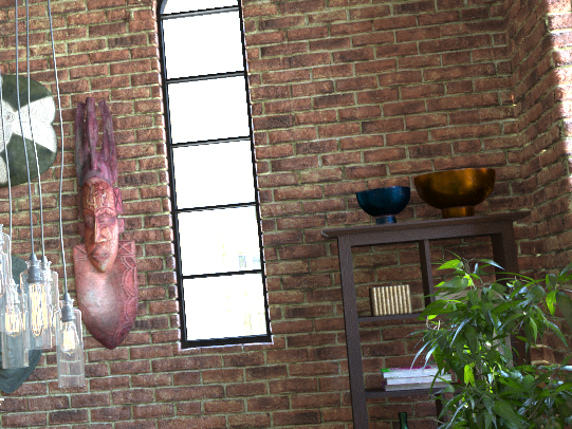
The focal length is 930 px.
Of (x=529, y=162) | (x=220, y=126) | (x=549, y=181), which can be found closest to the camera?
(x=549, y=181)

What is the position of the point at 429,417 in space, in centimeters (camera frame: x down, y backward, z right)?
(87, -410, 61)

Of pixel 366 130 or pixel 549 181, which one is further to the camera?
pixel 366 130

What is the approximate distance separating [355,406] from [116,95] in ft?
5.75

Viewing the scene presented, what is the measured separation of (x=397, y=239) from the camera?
382 cm

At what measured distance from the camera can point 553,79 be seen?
353 centimetres

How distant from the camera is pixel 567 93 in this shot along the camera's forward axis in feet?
11.5

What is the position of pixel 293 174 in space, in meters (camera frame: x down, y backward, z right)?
(-0.18, -4.20, 0.03)

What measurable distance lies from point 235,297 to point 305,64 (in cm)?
111

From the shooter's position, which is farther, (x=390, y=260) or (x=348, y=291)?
(x=390, y=260)

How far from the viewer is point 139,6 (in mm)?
4287

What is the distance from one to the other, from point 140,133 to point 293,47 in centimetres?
80

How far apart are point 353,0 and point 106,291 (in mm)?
1723

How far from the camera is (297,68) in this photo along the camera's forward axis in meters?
4.25

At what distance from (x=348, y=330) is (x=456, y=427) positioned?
3.13 feet

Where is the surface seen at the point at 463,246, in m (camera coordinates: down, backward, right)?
(0.14, -4.15, 0.76)

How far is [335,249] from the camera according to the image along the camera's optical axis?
417cm

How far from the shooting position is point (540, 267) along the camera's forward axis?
13.1 feet

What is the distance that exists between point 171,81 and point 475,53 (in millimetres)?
1380

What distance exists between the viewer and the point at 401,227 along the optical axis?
3800 millimetres

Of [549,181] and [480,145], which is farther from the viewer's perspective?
[480,145]

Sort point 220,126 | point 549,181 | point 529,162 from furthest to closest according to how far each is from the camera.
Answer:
point 220,126, point 529,162, point 549,181

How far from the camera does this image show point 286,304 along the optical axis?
13.7 feet
